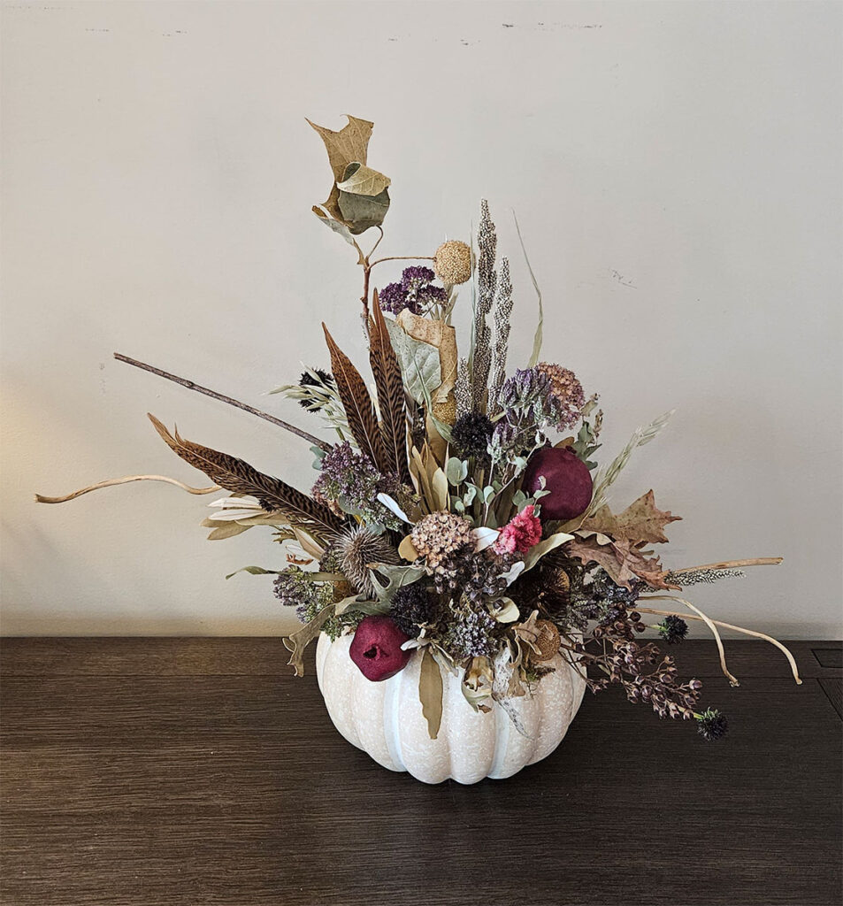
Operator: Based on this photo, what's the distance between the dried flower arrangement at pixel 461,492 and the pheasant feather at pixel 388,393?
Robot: 10 cm
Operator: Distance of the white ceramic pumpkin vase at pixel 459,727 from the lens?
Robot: 96 cm from the camera.
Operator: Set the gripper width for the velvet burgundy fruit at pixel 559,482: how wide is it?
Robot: It measures about 6 cm.
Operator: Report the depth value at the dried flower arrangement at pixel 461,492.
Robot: I'd estimate 99 cm.
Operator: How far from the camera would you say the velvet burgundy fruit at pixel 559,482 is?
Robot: About 92 cm from the camera.
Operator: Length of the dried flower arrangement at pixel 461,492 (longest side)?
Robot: 57 cm, roughly.
